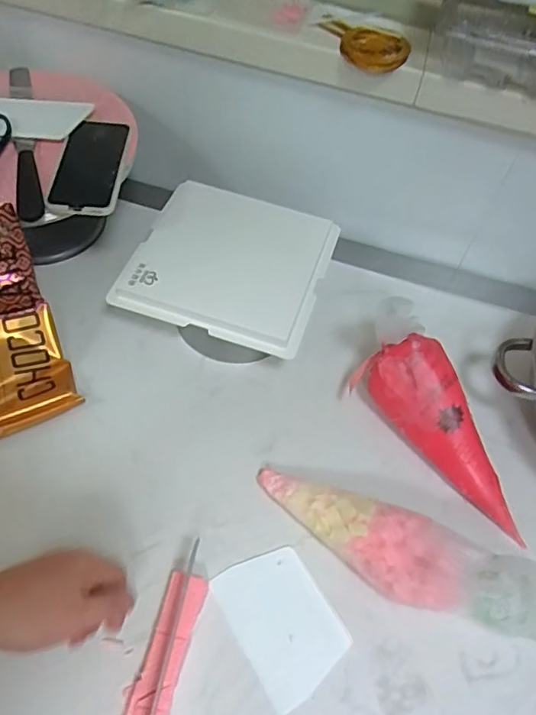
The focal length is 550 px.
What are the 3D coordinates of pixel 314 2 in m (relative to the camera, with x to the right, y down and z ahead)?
(0.056, -0.433, 0.670)

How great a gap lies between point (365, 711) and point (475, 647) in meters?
0.125

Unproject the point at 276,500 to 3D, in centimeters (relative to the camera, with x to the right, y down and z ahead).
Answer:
(0.9, 15.4, 59.0)

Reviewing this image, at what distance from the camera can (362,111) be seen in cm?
68.5

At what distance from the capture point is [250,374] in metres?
0.697

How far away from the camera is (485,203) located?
0.765 meters

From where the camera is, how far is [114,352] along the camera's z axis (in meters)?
0.711

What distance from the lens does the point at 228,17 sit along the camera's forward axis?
0.681 meters

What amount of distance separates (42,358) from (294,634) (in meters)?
0.419

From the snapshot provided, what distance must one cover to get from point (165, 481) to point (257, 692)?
0.745 feet

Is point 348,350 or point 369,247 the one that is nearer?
point 348,350

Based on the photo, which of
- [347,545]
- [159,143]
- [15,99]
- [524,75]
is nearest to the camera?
[347,545]

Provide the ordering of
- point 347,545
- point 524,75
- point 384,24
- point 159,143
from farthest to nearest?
point 159,143
point 384,24
point 524,75
point 347,545

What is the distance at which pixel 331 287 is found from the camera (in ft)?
2.476

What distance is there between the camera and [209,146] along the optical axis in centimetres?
83.0

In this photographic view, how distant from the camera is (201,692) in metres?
0.503

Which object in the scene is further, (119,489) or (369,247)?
(369,247)

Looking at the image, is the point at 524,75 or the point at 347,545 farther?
the point at 524,75

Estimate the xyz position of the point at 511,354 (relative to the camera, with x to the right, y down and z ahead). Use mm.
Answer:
(283, -3, 640)

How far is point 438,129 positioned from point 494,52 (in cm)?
11.1

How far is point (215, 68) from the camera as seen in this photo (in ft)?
2.268

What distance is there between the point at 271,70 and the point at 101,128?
0.238 m

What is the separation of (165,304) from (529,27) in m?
0.483
